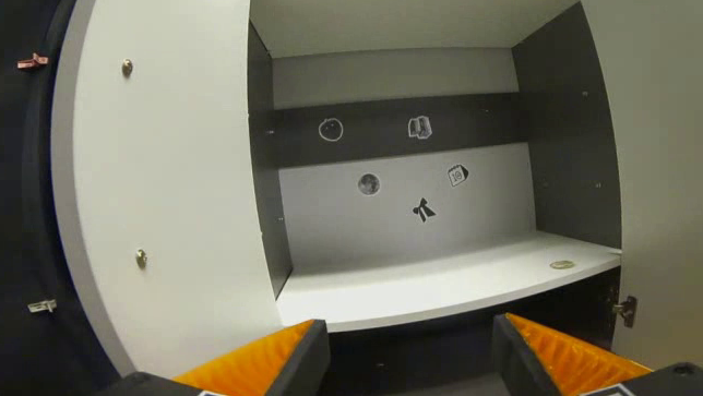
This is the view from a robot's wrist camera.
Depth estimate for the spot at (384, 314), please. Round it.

38 centimeters

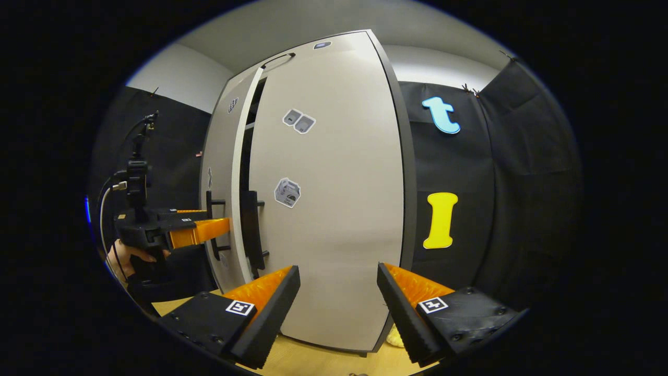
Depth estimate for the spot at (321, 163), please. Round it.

23 centimeters

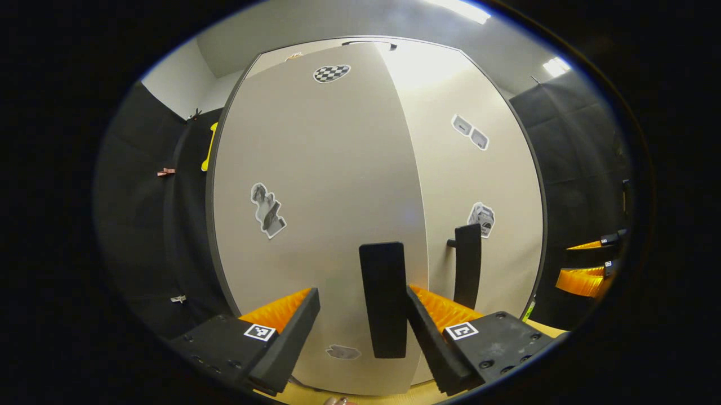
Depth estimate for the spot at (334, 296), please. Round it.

15 centimeters

